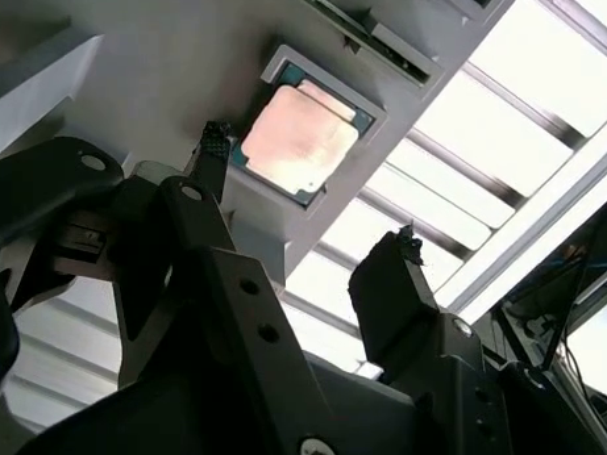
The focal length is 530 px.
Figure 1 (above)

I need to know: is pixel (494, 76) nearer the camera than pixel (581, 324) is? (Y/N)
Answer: Y
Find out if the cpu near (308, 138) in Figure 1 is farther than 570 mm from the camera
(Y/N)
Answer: N
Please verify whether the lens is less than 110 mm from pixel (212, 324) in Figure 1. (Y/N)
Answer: Y
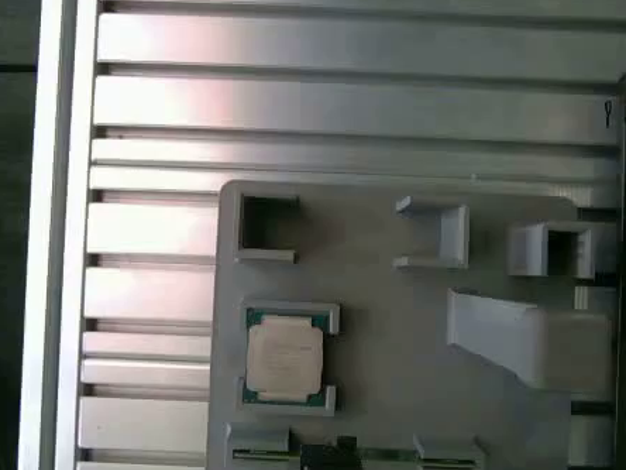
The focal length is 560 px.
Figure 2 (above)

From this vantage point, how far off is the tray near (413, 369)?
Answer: about 335 mm
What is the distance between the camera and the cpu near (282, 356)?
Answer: about 319 mm
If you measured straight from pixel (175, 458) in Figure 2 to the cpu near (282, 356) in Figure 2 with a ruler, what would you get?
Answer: about 96 mm
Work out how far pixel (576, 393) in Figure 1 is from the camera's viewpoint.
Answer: about 1112 mm
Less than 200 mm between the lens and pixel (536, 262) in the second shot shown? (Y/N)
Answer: N
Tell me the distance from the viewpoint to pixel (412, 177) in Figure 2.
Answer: about 349 mm
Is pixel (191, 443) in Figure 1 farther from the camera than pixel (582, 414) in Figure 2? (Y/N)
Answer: N
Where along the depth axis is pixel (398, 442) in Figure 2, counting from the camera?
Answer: about 332 mm
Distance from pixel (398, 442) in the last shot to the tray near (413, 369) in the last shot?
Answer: about 45 mm
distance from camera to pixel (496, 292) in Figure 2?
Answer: about 339 mm
